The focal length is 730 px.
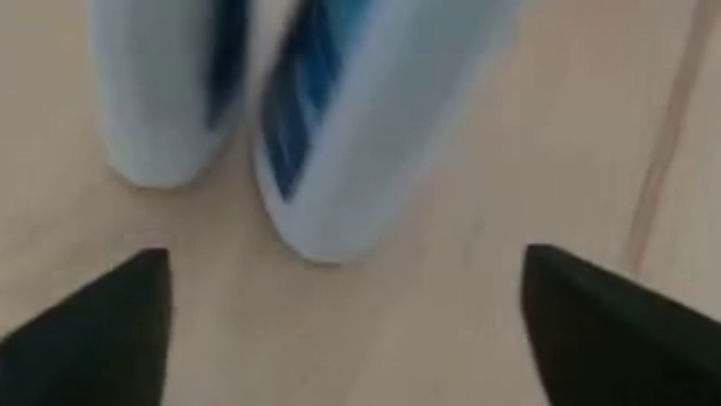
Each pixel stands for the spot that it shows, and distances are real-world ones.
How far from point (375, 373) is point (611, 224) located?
0.247 feet

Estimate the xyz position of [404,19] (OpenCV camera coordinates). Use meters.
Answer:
(0.006, -0.026, 0.104)

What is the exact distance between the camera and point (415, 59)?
0.358ft

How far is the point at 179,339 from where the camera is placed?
0.16 metres

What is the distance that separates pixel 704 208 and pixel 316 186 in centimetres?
11.6

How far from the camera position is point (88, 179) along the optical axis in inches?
6.61

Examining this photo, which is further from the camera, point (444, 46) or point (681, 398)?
point (444, 46)

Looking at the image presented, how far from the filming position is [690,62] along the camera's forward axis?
0.23 meters

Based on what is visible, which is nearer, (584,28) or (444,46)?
(444,46)

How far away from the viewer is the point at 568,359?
0.318 ft

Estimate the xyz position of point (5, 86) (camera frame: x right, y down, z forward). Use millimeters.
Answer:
(-89, -29, 172)

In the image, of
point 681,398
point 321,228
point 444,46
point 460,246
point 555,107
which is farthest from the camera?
point 555,107

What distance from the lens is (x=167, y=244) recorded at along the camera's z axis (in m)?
0.17

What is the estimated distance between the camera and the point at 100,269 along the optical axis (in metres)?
0.16

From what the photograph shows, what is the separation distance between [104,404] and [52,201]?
0.328 feet

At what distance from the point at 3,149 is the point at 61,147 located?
14mm

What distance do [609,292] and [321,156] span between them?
62mm

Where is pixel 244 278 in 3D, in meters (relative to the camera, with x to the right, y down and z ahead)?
(-0.027, 0.017, 0.167)

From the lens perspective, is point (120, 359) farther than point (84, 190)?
No

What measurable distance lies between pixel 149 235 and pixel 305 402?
0.168ft

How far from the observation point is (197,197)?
17.3 centimetres

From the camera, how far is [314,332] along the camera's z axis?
0.17 m

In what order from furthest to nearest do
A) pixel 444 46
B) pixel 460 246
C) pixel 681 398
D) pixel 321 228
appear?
pixel 460 246
pixel 321 228
pixel 444 46
pixel 681 398
